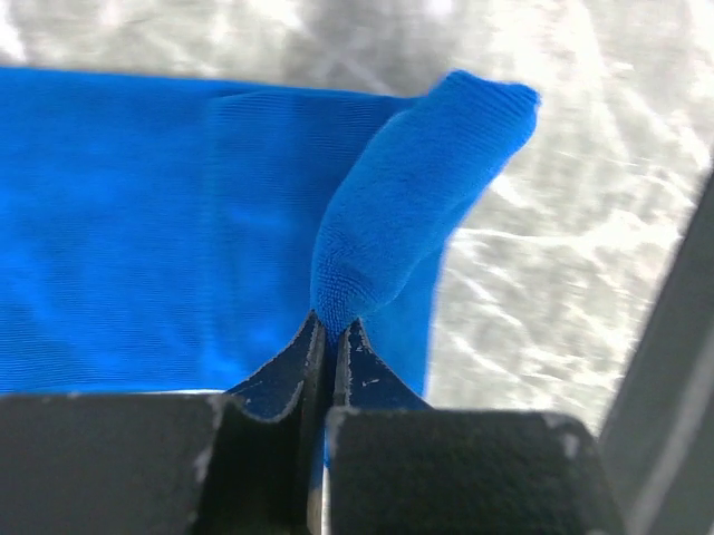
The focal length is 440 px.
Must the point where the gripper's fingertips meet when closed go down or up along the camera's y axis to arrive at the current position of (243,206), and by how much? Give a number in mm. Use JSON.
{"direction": "up", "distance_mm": 47}

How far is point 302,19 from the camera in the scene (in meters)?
0.190

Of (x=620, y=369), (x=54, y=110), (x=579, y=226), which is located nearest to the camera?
(x=54, y=110)

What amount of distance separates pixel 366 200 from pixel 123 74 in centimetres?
12.1

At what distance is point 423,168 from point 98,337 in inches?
6.78

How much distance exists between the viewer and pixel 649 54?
218mm

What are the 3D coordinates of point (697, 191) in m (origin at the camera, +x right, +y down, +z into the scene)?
(0.193, -0.045, 0.244)

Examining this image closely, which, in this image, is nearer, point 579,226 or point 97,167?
point 97,167

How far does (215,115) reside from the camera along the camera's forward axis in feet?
0.623

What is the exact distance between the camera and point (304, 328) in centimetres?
12.7

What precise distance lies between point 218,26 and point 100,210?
96 millimetres

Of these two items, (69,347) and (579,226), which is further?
(579,226)

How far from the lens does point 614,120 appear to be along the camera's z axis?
0.738 ft

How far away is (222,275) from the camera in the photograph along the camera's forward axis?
0.210m

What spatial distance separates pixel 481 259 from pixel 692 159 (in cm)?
13.0

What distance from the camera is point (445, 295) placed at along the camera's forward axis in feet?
0.779

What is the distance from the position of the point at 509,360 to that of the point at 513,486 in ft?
0.795

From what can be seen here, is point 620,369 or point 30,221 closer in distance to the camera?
point 30,221

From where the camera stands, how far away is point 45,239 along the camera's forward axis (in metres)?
0.195

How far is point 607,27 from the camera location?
211mm

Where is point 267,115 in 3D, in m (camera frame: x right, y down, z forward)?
(-0.039, -0.069, 0.193)

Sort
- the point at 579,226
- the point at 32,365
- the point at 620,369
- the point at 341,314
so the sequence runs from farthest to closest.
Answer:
the point at 620,369
the point at 579,226
the point at 32,365
the point at 341,314

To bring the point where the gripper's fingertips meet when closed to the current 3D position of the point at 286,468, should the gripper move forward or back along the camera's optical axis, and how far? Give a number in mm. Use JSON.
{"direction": "back", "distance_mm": 96}

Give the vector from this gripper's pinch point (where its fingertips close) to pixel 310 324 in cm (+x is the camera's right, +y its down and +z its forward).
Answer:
(-0.7, -0.2, -2.2)

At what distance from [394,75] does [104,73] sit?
126 millimetres

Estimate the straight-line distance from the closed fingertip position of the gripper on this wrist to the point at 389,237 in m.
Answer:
0.034

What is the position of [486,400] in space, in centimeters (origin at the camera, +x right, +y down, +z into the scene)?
(7.9, 7.8, 26.1)
